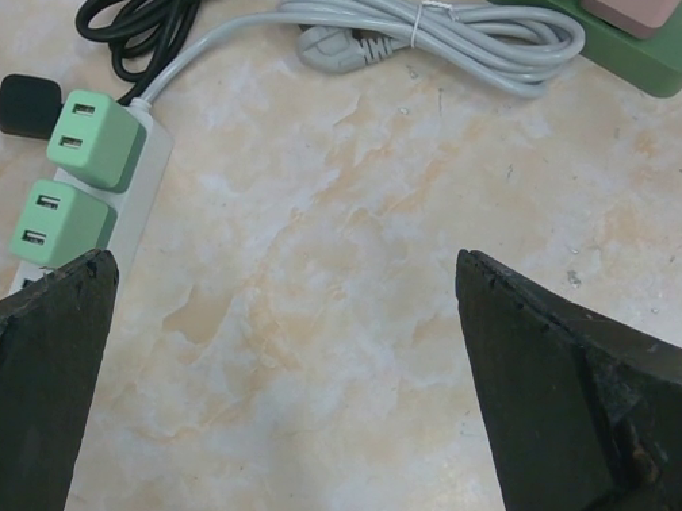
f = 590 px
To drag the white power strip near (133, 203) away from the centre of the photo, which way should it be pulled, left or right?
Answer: left
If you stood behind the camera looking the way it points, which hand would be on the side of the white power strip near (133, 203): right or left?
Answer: left
